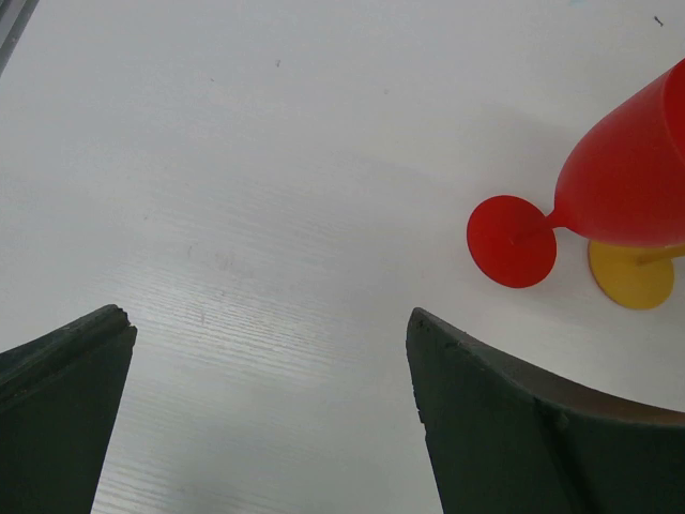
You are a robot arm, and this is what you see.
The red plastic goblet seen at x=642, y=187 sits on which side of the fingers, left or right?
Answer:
Right.
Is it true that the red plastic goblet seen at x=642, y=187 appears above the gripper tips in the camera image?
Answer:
Yes.
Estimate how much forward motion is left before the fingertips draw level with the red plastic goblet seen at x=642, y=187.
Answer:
Roughly 80 mm.
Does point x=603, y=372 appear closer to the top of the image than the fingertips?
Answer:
No.
